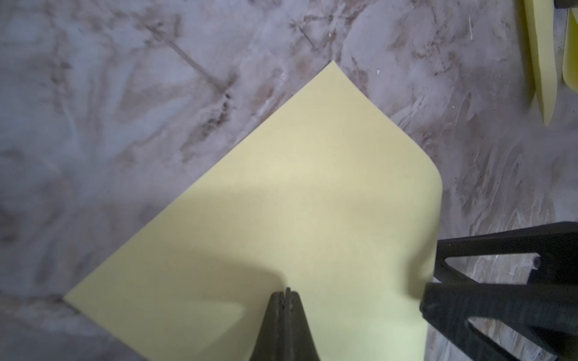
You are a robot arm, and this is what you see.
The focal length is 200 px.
Along where the gripper points, the separation between its tips and the sheet located at x=313, y=188 is 2.9cm.
To center the sheet located at x=313, y=188 on the tool axis, the gripper moves 1.4cm to the right and 4.0cm up.
